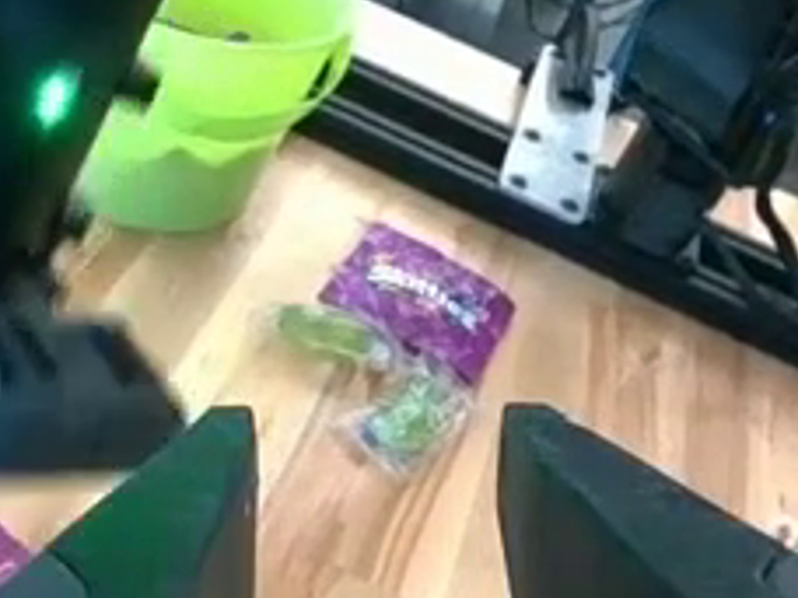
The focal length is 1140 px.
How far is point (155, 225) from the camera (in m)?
0.53
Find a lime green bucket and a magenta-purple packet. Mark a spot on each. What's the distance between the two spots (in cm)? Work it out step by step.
Lime green bucket: at (246, 50), depth ~ 45.6 cm
Magenta-purple packet: at (400, 285), depth ~ 55.1 cm
Difference in the image plane ~ 11.9 cm
Depth difference = 55.1 - 45.6 = 9.5 cm
Distance = sqrt(difference in the image plane**2 + depth difference**2) = sqrt(11.9**2 + 9.5**2) = 15.2 cm
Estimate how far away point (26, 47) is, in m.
0.24
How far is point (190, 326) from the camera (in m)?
0.49
